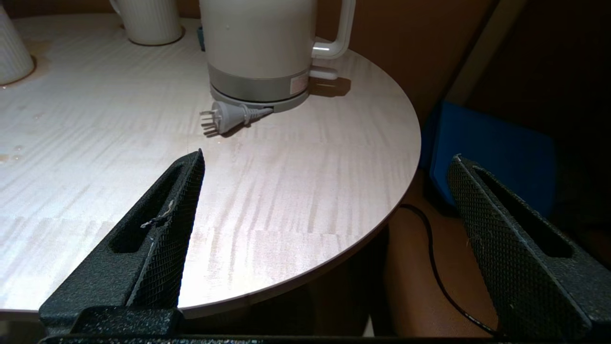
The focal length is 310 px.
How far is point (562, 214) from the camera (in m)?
0.71
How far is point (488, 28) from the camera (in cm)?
65.0
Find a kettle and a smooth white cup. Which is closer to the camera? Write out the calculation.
Kettle: at (261, 47), depth ~ 34.7 cm
Smooth white cup: at (149, 16), depth ~ 50.4 cm
Comparison: 34.7 < 50.4
Closer to the camera: kettle
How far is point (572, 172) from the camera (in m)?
0.72
